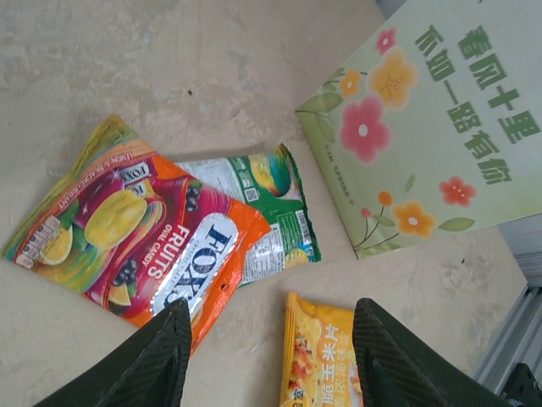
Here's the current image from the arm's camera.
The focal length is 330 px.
**Suppose the green packet at pixel (x=264, y=181) stays put and the red-orange packet at pixel (x=129, y=231) gets nudged away from it. Seen from the camera, does the red-orange packet at pixel (x=129, y=231) slide left or right?**
left

**Which sits closer to the frame's left border: the red-orange packet at pixel (x=129, y=231) or the yellow-orange chips packet at pixel (x=320, y=376)?**
the red-orange packet

